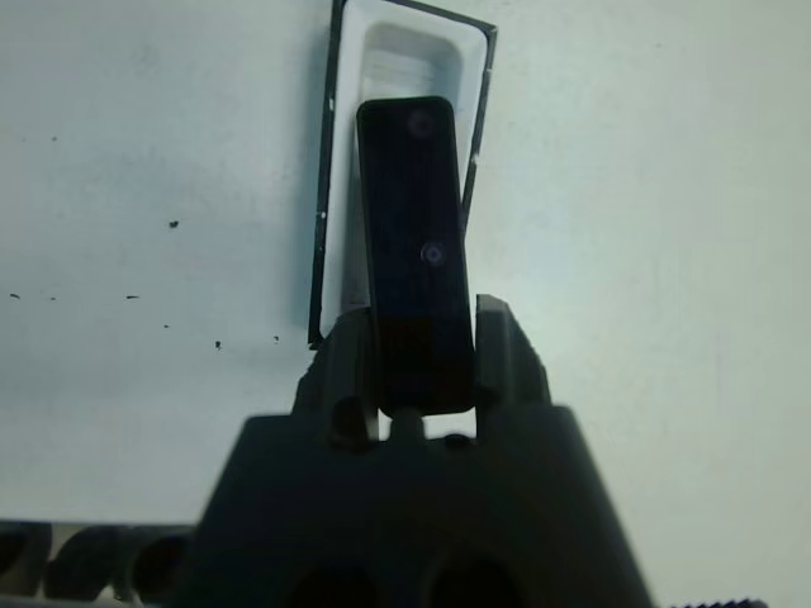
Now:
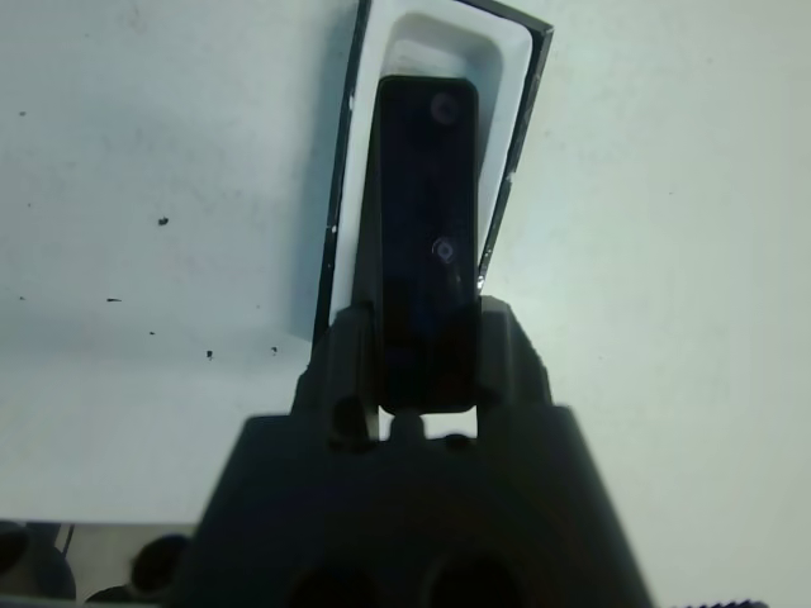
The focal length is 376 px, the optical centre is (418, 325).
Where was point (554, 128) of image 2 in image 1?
[517, 119]
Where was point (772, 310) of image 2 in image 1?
[759, 279]
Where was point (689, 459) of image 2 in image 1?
[700, 437]
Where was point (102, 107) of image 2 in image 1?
[116, 129]
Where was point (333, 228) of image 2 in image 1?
[323, 215]
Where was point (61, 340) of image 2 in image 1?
[83, 340]
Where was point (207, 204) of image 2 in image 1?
[210, 208]
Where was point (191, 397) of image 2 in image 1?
[203, 390]
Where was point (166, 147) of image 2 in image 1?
[172, 160]
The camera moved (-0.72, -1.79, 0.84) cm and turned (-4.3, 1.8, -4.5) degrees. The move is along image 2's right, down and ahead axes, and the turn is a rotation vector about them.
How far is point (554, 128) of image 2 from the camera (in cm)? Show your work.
Same point in image 1: (517, 119)
Lens distortion: small
Corrected for the turn = (517, 119) rotated by (4.3, -1.8, 4.5) degrees = (526, 91)
Parallax in y = 91 − 128 = -37 px
Pixels from centre = 91 − 325 = -234 px
Depth = (focal length × move down − pixels from centre × move ahead) / parallax = (376 × (-1.79) − (-234) × 0.84) / (-37) = (-673.04 − (-196.56)) / (-37) = -476.48 / (-37) = 12.9 cm
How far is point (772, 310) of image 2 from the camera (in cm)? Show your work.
Same point in image 1: (759, 279)
Lens distortion: small
Corrected for the turn = (759, 279) rotated by (4.3, -1.8, 4.5) degrees = (745, 278)
Parallax in y = 278 − 310 = -32 px
Pixels from centre = 278 − 325 = -47 px
Depth = (focal length × move down − pixels from centre × move ahead) / parallax = (376 × (-1.79) − (-47) × 0.84) / (-32) = (-673.04 − (-39.48)) / (-32) = -633.56 / (-32) = 19.8 cm
